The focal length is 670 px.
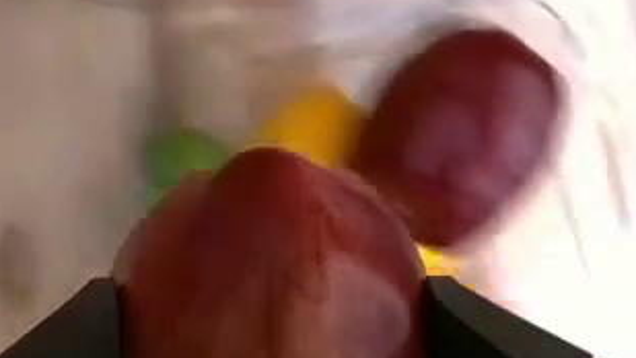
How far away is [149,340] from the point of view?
0.278ft

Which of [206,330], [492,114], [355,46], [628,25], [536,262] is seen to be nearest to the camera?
[206,330]

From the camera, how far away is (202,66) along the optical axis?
11.78 inches

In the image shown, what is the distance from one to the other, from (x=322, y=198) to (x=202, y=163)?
0.468 ft

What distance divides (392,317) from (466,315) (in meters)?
0.011

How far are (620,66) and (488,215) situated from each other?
256 millimetres

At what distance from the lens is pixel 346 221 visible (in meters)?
0.094

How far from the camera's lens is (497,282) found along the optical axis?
14.09 inches

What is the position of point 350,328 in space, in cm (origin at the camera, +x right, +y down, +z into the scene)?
(0.4, 1.9, 8.5)

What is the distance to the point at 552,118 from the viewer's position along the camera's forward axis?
0.234 metres

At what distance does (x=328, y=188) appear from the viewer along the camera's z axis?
0.319 ft

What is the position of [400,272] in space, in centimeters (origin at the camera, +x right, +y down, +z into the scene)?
(1.1, 1.3, 9.7)

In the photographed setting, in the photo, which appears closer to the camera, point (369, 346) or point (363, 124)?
point (369, 346)

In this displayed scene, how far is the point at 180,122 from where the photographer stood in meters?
0.290

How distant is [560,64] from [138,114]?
0.819 feet

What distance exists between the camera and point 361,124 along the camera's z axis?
9.52 inches

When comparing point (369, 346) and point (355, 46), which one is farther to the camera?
point (355, 46)

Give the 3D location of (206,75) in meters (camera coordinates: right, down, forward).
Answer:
(-0.051, -0.047, 0.300)

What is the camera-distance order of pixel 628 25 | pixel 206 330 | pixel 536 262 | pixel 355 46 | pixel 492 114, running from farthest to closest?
pixel 628 25 → pixel 536 262 → pixel 355 46 → pixel 492 114 → pixel 206 330

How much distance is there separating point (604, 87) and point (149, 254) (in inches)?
14.97

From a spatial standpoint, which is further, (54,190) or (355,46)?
(355,46)

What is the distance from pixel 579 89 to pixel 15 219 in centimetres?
31.8

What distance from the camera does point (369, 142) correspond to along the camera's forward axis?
23.2cm
